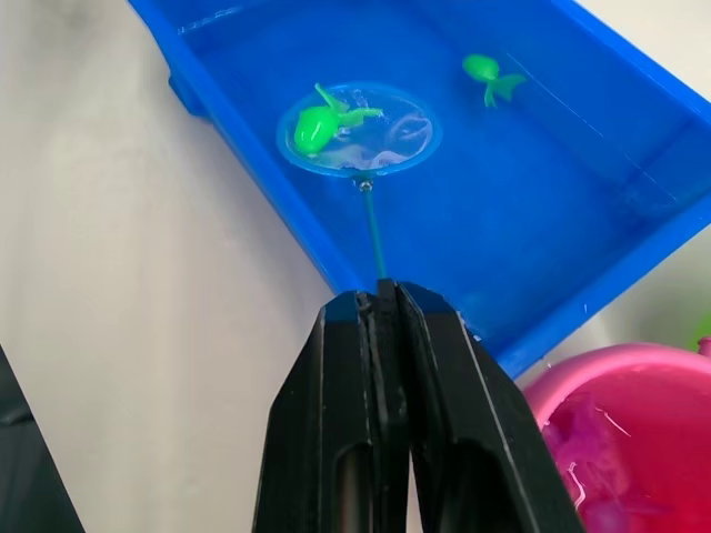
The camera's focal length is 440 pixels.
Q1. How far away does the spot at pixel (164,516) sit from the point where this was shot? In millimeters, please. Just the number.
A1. 196

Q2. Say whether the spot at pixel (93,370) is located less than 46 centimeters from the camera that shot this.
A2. Yes.

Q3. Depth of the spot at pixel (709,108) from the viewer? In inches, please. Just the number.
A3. 7.8

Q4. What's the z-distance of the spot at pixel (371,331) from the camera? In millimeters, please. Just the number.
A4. 74

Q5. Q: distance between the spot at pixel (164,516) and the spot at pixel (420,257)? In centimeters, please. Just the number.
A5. 17.2

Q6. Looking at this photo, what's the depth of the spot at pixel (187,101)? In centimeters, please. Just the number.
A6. 26.7

